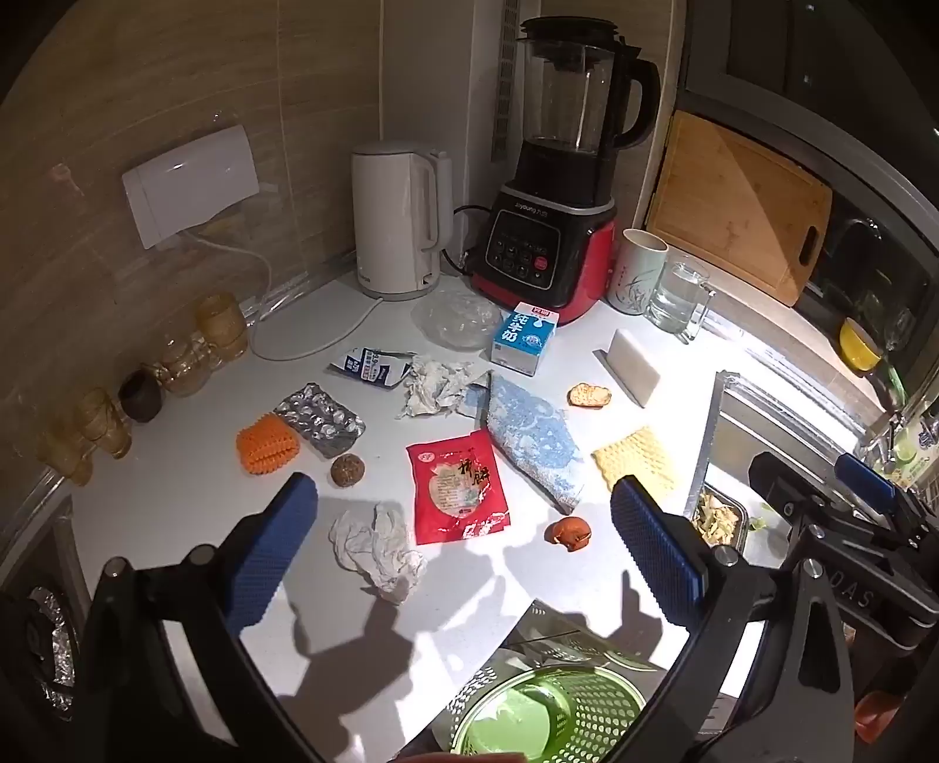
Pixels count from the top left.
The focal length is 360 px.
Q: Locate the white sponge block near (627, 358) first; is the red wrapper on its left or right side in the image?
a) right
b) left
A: b
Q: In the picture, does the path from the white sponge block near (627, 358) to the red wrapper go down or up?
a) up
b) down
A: b
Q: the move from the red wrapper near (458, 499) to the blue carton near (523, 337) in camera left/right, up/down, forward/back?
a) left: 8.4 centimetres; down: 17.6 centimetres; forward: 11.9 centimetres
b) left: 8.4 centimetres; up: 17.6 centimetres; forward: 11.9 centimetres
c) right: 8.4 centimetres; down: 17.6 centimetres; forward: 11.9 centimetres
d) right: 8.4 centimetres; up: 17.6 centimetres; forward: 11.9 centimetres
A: d
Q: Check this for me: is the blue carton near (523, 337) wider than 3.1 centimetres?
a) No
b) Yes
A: b
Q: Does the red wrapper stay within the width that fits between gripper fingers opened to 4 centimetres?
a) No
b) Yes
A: a
